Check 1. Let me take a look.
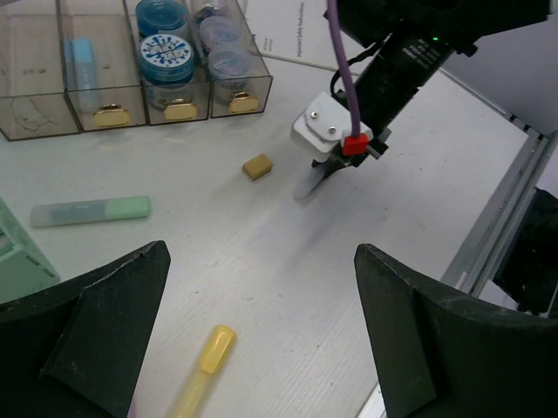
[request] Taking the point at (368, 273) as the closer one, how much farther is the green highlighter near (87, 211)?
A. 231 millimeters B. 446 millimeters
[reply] A
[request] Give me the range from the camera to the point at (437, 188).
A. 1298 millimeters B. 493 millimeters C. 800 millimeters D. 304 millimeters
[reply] B
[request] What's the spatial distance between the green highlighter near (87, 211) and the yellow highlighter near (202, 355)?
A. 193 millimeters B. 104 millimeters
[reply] A
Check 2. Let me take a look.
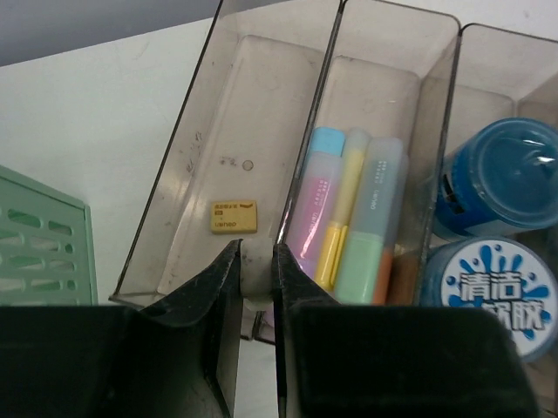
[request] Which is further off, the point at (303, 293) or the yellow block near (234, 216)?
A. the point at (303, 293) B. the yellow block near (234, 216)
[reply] B
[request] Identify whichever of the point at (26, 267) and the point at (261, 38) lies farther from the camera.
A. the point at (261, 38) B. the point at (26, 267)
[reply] A
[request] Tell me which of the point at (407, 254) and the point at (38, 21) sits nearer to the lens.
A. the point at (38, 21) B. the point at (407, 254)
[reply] B
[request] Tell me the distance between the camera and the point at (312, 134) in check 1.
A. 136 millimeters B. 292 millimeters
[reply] B
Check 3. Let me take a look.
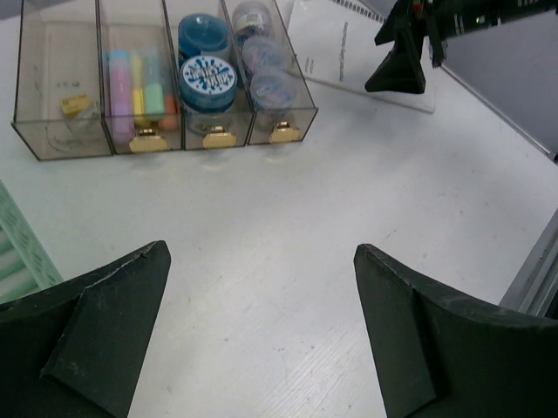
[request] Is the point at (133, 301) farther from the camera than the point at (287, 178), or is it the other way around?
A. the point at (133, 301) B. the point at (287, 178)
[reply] B
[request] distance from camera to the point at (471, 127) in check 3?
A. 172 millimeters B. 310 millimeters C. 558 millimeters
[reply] C
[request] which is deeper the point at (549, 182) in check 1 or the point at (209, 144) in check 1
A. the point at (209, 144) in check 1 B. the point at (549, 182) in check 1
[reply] B
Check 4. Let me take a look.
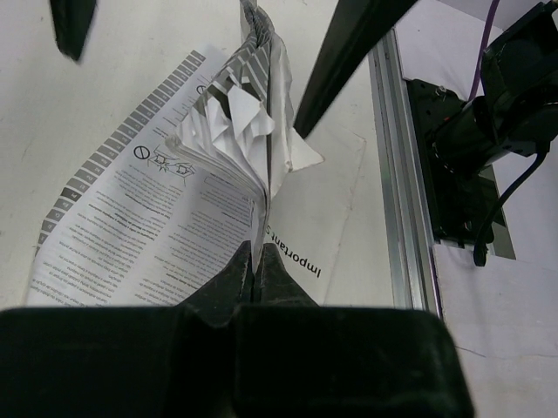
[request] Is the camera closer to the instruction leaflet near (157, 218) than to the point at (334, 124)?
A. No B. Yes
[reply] B
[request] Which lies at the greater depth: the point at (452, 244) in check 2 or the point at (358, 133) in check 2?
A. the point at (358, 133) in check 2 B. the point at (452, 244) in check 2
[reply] A
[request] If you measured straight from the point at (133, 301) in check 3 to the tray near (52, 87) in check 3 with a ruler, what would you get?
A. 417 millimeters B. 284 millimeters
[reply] A
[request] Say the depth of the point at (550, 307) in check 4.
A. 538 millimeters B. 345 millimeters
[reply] B
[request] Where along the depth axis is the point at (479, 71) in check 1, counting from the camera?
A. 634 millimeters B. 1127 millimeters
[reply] A
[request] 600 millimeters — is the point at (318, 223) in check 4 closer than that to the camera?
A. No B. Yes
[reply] B
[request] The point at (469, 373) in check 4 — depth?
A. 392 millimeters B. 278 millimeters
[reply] B
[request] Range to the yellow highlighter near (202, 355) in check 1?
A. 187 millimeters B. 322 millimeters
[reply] B
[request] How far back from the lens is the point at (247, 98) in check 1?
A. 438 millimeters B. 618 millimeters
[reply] A
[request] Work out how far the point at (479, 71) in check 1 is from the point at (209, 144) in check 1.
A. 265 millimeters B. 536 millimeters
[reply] B
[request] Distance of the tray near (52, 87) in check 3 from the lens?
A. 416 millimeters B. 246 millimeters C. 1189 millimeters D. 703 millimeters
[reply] A
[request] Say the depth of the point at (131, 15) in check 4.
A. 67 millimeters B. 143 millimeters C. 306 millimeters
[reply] C
